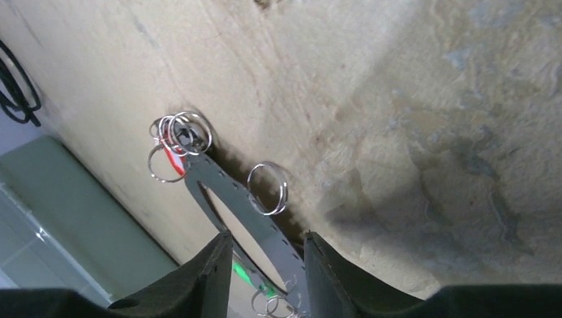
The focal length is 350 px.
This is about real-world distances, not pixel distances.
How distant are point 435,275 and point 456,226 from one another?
3.0 centimetres

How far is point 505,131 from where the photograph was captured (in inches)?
2.99

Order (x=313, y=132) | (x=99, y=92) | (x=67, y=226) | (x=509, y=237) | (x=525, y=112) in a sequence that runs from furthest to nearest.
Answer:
(x=67, y=226) > (x=99, y=92) > (x=313, y=132) > (x=509, y=237) > (x=525, y=112)

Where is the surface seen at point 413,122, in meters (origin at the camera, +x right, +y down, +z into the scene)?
(0.033, -0.009, 0.090)

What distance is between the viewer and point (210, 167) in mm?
174

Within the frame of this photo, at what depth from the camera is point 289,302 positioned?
258mm

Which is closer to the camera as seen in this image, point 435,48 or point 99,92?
point 435,48

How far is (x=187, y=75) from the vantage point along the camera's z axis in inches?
5.97

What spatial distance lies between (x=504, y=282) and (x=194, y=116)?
14.0 centimetres

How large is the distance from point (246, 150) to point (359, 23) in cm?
8.6

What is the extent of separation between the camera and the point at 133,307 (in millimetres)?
68

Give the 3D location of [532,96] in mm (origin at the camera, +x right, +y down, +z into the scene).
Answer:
(48, -12, 69)

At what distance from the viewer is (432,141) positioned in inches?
3.54

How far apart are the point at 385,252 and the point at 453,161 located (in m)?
0.058

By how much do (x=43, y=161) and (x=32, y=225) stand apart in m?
0.111

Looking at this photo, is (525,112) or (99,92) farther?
(99,92)

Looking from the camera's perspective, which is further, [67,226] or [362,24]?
[67,226]

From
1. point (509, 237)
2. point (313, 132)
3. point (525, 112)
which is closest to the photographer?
point (525, 112)

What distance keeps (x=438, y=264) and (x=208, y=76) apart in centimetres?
10.9

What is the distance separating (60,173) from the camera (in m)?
0.583

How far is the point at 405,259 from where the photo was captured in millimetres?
128

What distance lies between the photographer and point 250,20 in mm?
106

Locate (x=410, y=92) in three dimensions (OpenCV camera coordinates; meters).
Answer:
(0.031, -0.016, 0.085)
